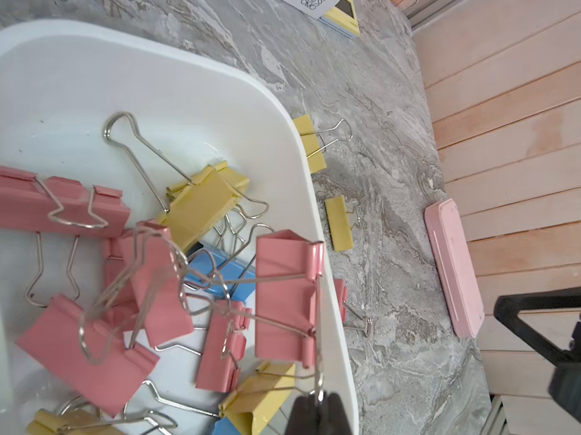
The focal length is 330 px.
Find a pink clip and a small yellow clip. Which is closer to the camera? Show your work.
Pink clip: pixel (22, 200), depth ≈ 13.5 cm
Small yellow clip: pixel (252, 405), depth ≈ 19.4 cm
Comparison: 13.5 < 19.4
Answer: pink clip
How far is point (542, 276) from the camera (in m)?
0.573
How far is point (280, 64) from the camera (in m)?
0.315
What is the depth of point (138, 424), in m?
0.171
